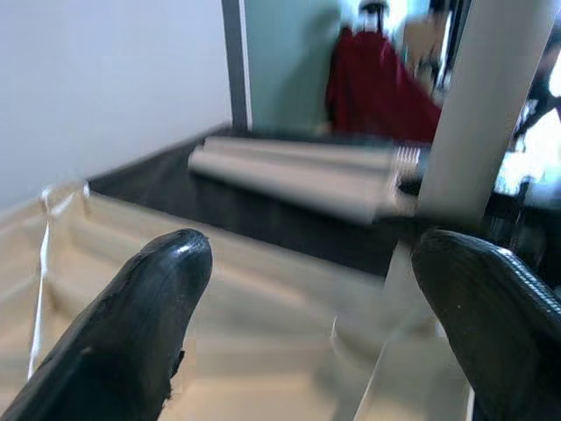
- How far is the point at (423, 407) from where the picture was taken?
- 21.1cm.
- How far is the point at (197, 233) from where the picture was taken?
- 9.4cm.
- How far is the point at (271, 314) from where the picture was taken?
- 29.2cm.
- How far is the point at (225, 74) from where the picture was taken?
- 87.0cm.
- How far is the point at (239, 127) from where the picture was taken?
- 91.1cm.
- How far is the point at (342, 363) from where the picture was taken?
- 24.6cm.
